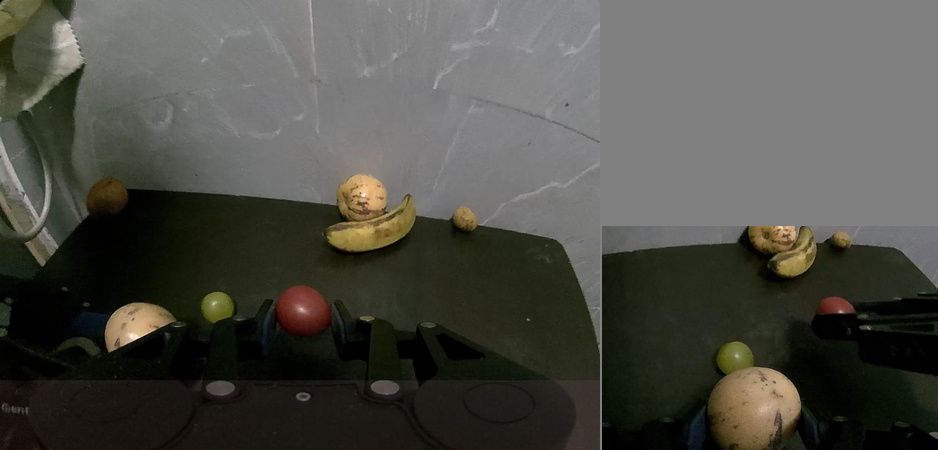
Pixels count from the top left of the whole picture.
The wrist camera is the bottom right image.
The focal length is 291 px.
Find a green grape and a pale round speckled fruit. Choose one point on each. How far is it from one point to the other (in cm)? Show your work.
Green grape: pixel (735, 357), depth ≈ 21.9 cm
Pale round speckled fruit: pixel (753, 411), depth ≈ 12.9 cm
Gap across the image ≈ 2.4 cm
Depth gap = 21.9 - 12.9 = 9.0 cm
Straight-line distance = sqrt(gap across the image^2 + depth gap^2) = sqrt(2.4^2 + 9.0^2) = 9.3 cm
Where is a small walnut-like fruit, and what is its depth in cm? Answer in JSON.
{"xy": [840, 239], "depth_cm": 41.3}
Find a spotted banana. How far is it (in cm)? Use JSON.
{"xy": [795, 255], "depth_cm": 31.9}
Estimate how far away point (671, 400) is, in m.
0.210
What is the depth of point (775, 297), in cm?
31.5
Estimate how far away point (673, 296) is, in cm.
28.4
